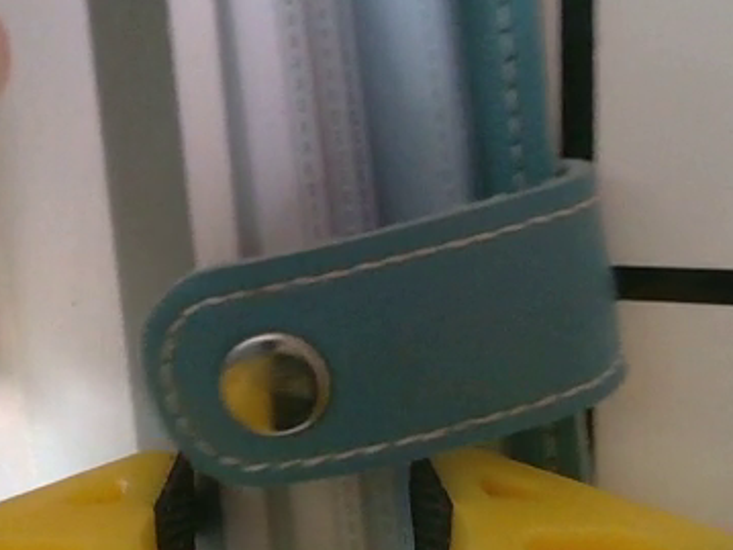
[request] After going 1.1 in forward, am I still short of the pages at (x=284, y=41)? Return a boolean.
[reply] false
[request] pointing at the strap at (x=448, y=328): required horizontal and vertical move
[reply] right 0.5 in, then up 1.1 in
[request] pointing at the pages at (x=284, y=41): required horizontal and vertical move
[reply] left 0.1 in, then up 1.9 in
